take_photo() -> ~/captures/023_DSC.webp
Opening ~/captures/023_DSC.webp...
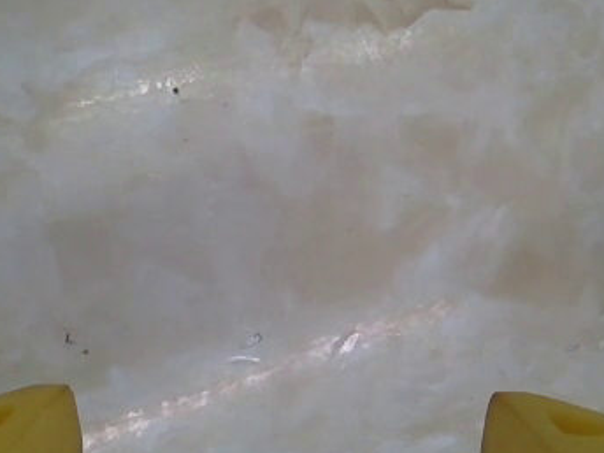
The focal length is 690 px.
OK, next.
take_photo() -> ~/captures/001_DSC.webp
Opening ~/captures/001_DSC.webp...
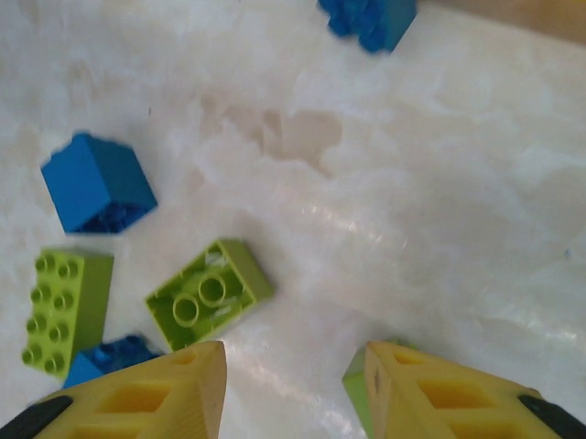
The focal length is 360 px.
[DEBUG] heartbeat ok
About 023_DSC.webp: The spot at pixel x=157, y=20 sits 8in from the camera.
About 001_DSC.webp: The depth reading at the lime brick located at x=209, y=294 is 6in.
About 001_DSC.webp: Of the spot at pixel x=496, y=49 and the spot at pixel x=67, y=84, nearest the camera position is the spot at pixel x=496, y=49.
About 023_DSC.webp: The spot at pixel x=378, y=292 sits 10in from the camera.
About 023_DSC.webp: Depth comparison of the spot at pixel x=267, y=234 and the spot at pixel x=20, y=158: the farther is the spot at pixel x=267, y=234.
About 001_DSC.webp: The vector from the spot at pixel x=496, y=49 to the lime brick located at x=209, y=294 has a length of 6in.
